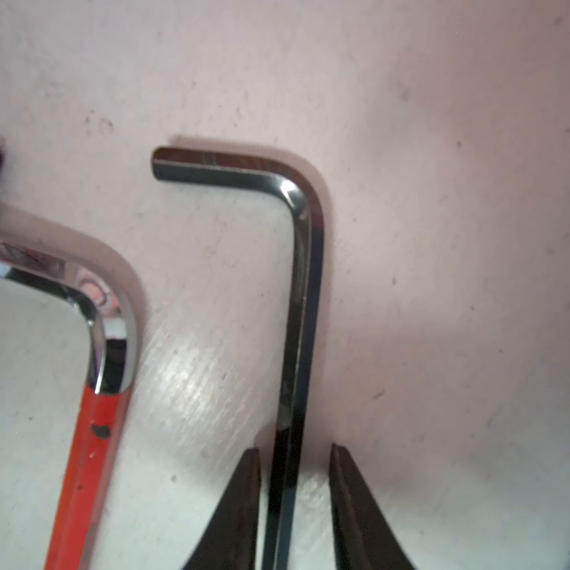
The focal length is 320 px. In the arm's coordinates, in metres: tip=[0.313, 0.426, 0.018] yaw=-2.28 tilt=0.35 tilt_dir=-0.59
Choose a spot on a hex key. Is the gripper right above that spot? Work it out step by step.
Hex key: pixel (180, 165)
Going straight down, the gripper lands at: (287, 465)
Error right in the image ≈ -0.027 m
Error up in the image ≈ 0.079 m
Image right, in the arm's axes = (cos(yaw), sin(yaw)) = (cos(-2.28), sin(-2.28)) = (-0.651, -0.759)
Image up, in the arm's axes = (-sin(yaw), cos(yaw)) = (0.759, -0.651)
Move = error right · image right + error up · image up = -0.027 · (-0.651, -0.759) + 0.079 · (0.759, -0.651) = (0.078, -0.031) m
Target = tip + move = (0.313, 0.426) + (0.078, -0.031) = (0.391, 0.395) m
Length of the move = √(0.078² + (-0.031)²) = 0.084 m
Lined up (within 0.02 m)? 0.084 ≥ 0.02, so no
